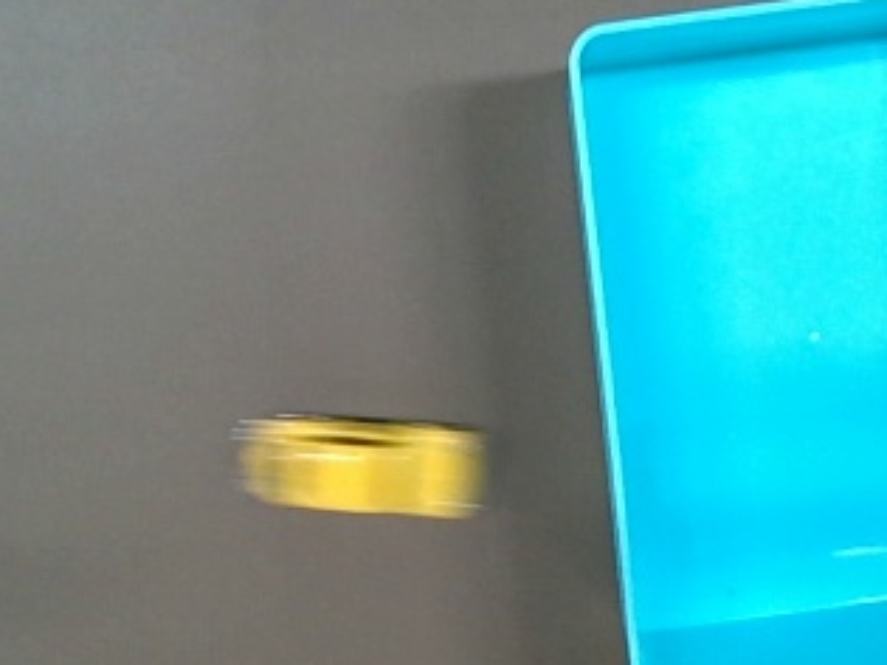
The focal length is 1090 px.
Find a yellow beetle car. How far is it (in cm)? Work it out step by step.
Location: (319, 463)
Endpoints: (242, 457), (480, 472)
Size in the image = √((480 - 242)² + (472 - 457)²) = 238 px
Physical size ≈ 12.5 cm
Depth = focal length × physical size / size in the image = 1090 × 12.5 / 238 = 57.2 cm
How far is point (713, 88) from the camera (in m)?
0.540
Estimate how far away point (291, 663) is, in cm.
59.3
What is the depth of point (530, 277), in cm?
55.6
